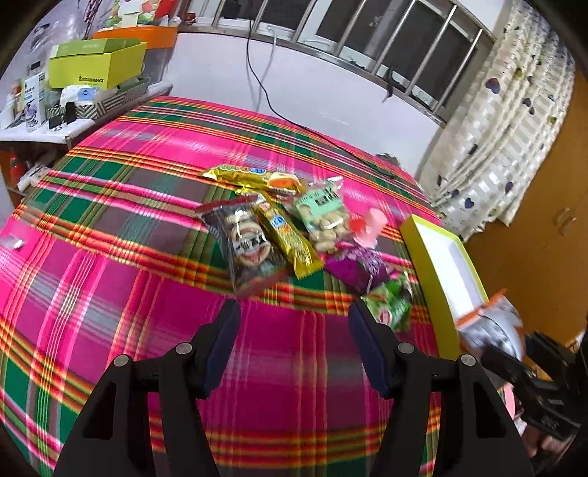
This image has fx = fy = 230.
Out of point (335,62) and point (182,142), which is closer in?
Point (182,142).
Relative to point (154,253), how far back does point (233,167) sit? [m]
0.080 metres.
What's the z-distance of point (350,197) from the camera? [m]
0.352 metres.
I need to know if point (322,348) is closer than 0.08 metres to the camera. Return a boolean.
False
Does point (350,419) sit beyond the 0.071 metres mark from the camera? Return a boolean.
True
